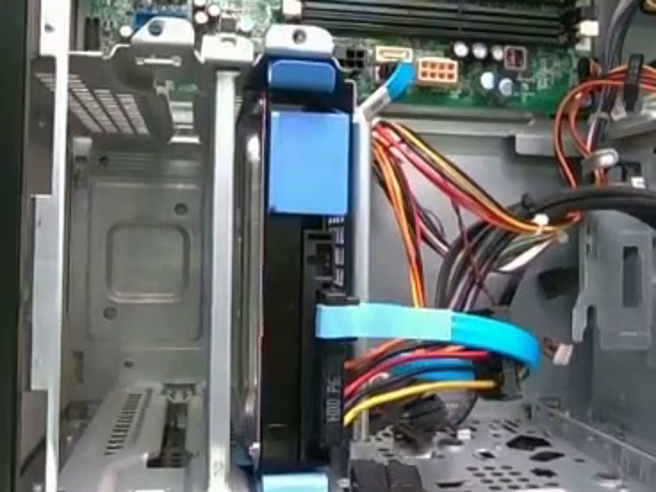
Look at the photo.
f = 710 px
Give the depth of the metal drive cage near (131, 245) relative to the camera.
330 mm
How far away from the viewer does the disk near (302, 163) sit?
184 mm
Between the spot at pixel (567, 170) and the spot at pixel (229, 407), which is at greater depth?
The spot at pixel (567, 170)
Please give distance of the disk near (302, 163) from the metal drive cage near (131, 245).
171 mm
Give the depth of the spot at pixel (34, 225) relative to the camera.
162 mm
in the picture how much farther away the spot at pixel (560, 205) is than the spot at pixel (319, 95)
113 mm
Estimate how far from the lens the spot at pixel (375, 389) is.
200 mm
